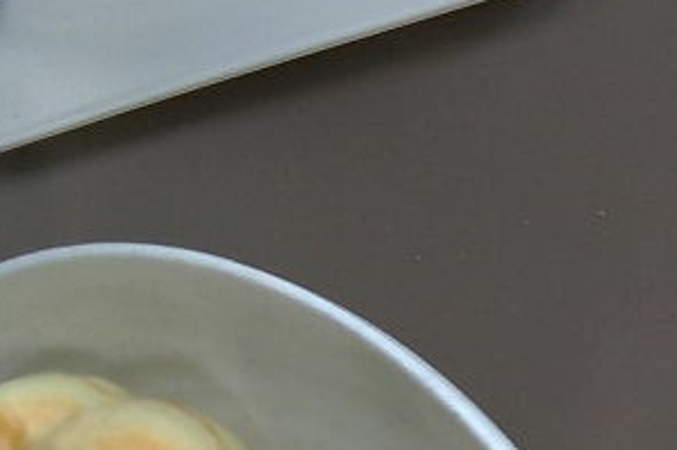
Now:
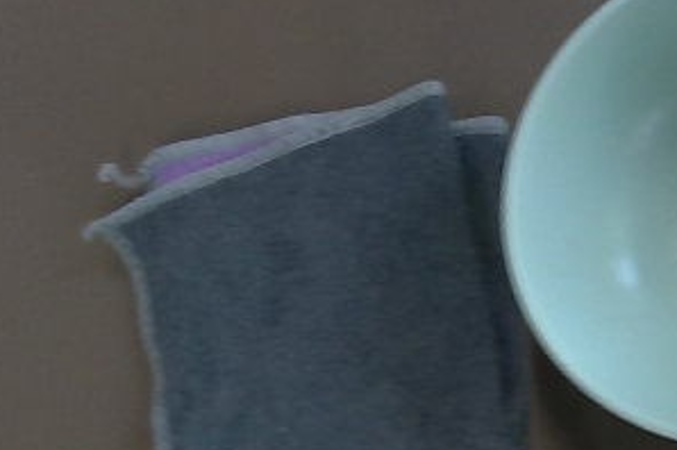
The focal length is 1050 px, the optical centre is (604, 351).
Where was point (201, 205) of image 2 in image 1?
out of view
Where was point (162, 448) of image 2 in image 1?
out of view
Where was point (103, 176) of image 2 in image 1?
out of view
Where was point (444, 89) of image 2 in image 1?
out of view
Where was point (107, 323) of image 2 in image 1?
out of view
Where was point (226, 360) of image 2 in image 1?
out of view
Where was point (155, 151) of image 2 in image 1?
out of view
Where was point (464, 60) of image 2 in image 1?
out of view
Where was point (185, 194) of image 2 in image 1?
out of view
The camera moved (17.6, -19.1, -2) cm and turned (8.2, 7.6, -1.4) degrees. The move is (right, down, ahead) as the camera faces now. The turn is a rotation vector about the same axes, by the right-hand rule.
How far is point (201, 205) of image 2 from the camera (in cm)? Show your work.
Same point in image 1: out of view, so can't triangulate
Depth by eye ≈ 36.4 cm
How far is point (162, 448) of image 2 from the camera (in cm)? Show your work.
Same point in image 1: out of view, so can't triangulate
Depth by eye ≈ 36.2 cm
